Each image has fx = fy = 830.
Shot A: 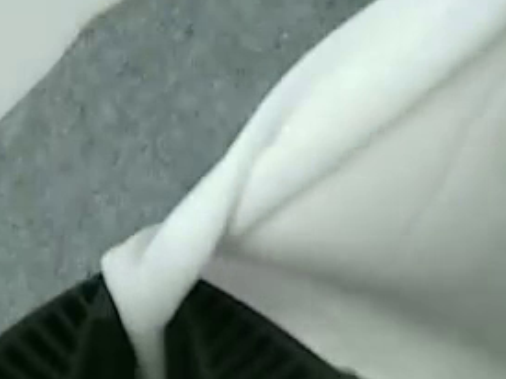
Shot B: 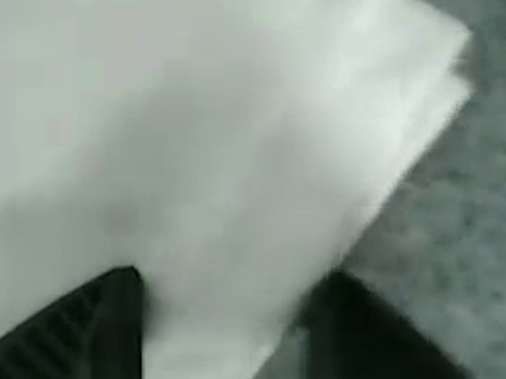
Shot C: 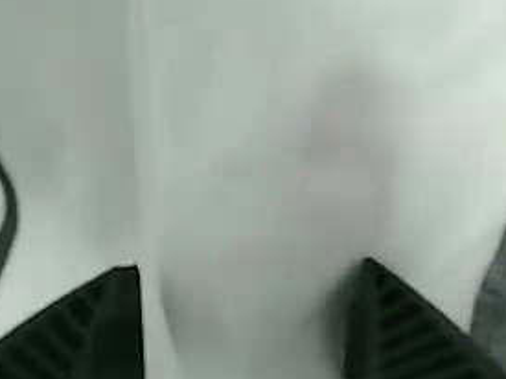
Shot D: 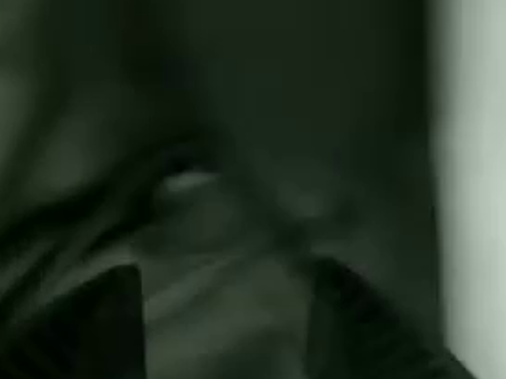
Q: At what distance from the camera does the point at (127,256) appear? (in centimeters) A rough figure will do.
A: 14 cm
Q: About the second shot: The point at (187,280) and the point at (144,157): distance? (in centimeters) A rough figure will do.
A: 2 cm
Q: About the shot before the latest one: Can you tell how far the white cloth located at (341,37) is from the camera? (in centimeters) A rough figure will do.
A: 14 cm
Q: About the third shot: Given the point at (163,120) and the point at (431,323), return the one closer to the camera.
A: the point at (431,323)
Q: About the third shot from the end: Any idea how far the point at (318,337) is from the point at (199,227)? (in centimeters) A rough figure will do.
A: 2 cm
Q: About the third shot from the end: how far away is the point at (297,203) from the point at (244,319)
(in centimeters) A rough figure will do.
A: 2 cm
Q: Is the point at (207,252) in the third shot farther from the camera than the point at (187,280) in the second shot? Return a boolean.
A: true
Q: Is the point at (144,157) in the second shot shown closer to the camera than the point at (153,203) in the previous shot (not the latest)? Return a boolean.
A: true
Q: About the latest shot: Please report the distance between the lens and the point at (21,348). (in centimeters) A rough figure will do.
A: 11 cm
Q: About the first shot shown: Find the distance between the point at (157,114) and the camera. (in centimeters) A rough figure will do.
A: 41 cm
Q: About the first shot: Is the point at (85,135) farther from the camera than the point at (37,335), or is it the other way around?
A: the point at (85,135)
